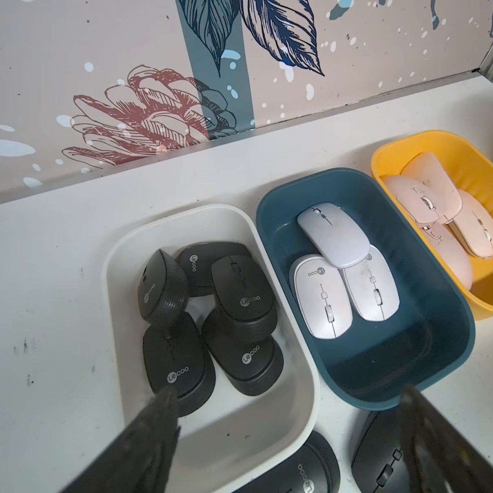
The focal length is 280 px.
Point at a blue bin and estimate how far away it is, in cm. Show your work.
Location: (404, 350)
Edges: (301, 178), (423, 389)
Span in the image = sqrt((423 - 301)^2 + (389 - 178)^2) = 244 px
True span ≈ 24.7 cm
Distance from the camera = focal length * true span / span in the image = 280 * 24.7 / 244 = 28.3 cm
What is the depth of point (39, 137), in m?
0.397
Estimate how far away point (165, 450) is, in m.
0.085
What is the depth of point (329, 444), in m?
0.258
